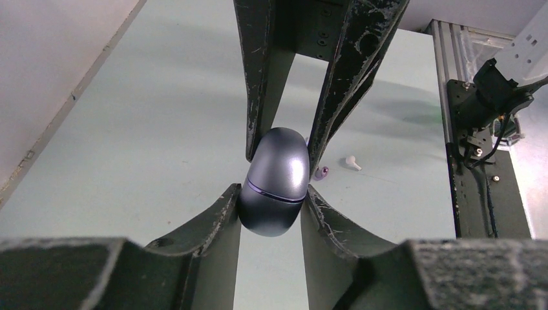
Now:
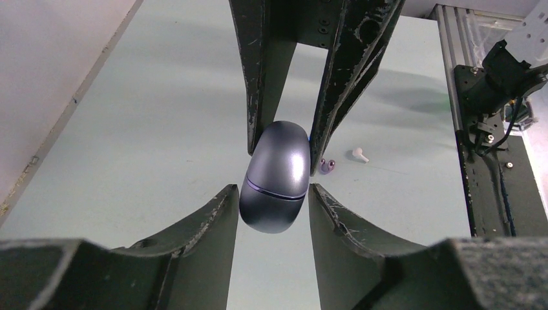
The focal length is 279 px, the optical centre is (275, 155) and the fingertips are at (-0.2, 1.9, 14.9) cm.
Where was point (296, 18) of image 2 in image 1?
[296, 30]
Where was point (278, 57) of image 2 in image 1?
[278, 65]
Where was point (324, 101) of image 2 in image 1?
[323, 109]
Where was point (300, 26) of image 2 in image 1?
[300, 37]
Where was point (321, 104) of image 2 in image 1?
[320, 112]
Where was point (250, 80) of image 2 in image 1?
[251, 87]
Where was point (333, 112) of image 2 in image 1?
[331, 120]
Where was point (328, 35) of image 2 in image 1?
[327, 47]
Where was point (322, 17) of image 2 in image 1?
[322, 30]
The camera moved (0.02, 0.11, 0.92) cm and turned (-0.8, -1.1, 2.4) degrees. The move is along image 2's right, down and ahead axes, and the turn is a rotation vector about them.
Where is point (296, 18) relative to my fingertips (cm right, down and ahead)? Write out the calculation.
In image 1: (296, 30)
Lens distortion: small
Corrected for the turn = (296, 30) rotated by (0.8, 1.1, -2.4) degrees = (296, 24)
Shift in y = 24 - 18 = 6 px, too small to triangulate
Depth ≈ 15.4 cm
Right of the camera = (x - centre x) × depth / focal length = (296 - 275) × 15.4 / 279 = 1.2 cm
Down from the camera = (y - centre y) × depth / focal length = (18 - 155) × 15.4 / 279 = -7.6 cm
From the fingertips = (right, down, depth) - fingertips = (1.2, -7.6, 15.4) - (-0.2, 1.9, 14.9) = (1.4, -9.5, 0.5) cm
Between the fingers? no
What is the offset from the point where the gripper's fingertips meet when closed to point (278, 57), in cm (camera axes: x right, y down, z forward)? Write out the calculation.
In image 1: (278, 65)
Lens distortion: small
Corrected for the turn = (278, 65) rotated by (0.8, 1.1, -2.4) degrees = (280, 60)
Shift in y = 60 - 57 = 3 px, too small to triangulate
Depth ≈ 14.6 cm
Right of the camera = (x - centre x) × depth / focal length = (278 - 275) × 14.6 / 279 = 0.2 cm
Down from the camera = (y - centre y) × depth / focal length = (57 - 155) × 14.6 / 279 = -5.1 cm
From the fingertips = (right, down, depth) - fingertips = (0.2, -5.1, 14.6) - (-0.2, 1.9, 14.9) = (0.4, -7.0, -0.3) cm
Between the fingers? no
